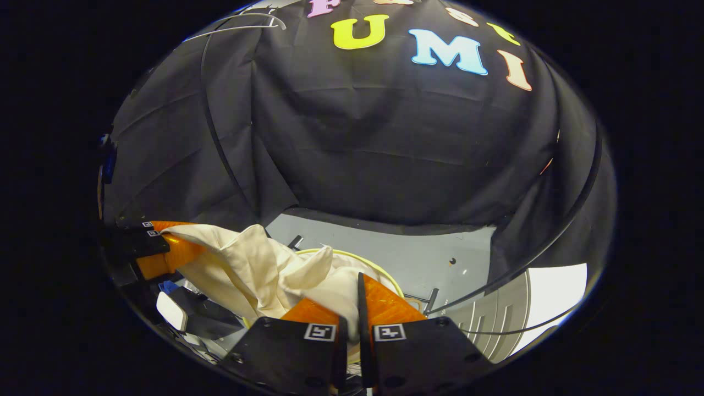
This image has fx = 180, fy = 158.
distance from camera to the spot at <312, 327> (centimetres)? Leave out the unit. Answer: 6.3
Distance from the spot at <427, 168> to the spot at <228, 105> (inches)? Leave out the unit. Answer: 42.3
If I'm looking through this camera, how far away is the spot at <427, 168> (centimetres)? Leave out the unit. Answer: 77.1
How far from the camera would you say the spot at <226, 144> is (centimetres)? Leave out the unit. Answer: 71.6
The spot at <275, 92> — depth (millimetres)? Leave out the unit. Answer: 638
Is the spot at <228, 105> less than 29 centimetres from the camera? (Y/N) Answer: N
